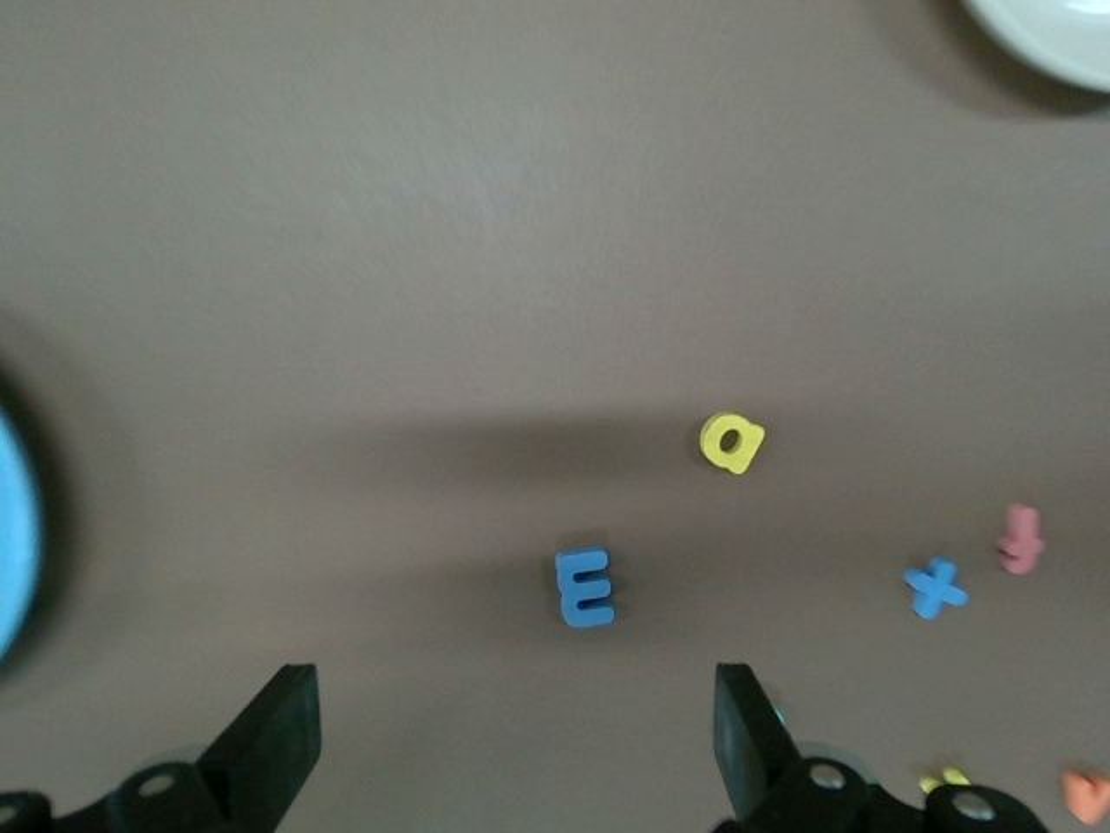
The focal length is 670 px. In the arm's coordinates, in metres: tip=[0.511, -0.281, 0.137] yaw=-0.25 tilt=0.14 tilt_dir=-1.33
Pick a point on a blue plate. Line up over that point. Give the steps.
Blue plate: pixel (21, 512)
Spot straight below the gripper: (516, 495)
Error right in the image ≈ -0.199 m
Error up in the image ≈ 0.009 m, ignoring height (the point only appears below the landing spot because of the viewpoint)
Image right, in the arm's axes = (cos(yaw), sin(yaw)) = (cos(-0.25), sin(-0.25)) = (0.969, -0.247)
Image up, in the arm's axes = (-sin(yaw), cos(yaw)) = (0.247, 0.969)
Move = error right × image right + error up × image up = -0.199 × (0.969, -0.247) + 0.009 × (0.247, 0.969) = (-0.191, 0.058) m
New position = tip + move = (0.511, -0.281) + (-0.191, 0.058) = (0.320, -0.223) m
Distance to move = √((-0.191)² + 0.058²) = 0.200 m
Lined up before the move (within 0.02 m)? 0.200 ≥ 0.02, so no
